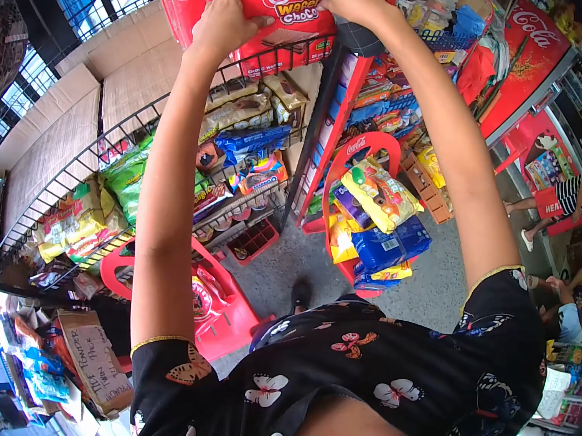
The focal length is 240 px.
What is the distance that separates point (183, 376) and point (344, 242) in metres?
0.801

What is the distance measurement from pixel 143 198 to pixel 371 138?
0.705 metres

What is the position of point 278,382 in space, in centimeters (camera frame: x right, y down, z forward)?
(-1.0, 14.5, 17.1)

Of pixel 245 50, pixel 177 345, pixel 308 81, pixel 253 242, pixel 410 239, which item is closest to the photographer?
pixel 177 345

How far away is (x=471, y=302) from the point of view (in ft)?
0.547

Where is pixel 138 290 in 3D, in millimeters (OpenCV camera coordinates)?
(-146, 71, 185)

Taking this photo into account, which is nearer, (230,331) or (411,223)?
(411,223)

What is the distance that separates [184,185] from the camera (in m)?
0.220

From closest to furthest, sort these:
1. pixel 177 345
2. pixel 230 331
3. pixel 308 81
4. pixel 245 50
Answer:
pixel 177 345 < pixel 245 50 < pixel 308 81 < pixel 230 331

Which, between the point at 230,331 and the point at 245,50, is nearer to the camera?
the point at 245,50

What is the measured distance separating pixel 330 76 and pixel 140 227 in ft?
1.368

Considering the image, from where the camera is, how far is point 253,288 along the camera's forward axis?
1.338 m

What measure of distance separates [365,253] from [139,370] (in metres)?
0.627

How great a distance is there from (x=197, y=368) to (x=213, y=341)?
808mm

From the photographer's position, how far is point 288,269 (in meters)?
1.365

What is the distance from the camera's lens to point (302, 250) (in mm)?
1403

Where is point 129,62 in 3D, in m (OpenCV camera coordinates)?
(-0.380, -0.370, 0.368)

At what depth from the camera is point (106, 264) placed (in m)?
0.568

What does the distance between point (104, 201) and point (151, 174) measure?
1.216 feet

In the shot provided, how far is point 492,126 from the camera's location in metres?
0.993

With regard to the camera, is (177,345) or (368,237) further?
(368,237)

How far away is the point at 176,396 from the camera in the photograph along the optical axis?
0.131m

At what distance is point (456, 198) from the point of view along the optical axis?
0.225 m
